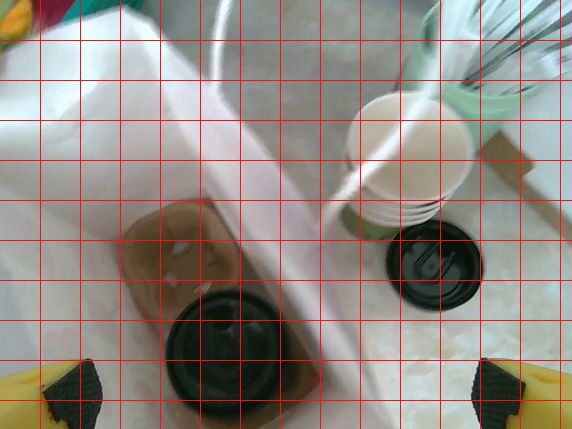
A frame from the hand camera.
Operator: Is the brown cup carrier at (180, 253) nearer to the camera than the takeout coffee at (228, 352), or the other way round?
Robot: The takeout coffee.
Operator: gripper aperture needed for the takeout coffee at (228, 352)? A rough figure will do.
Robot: 8 centimeters.
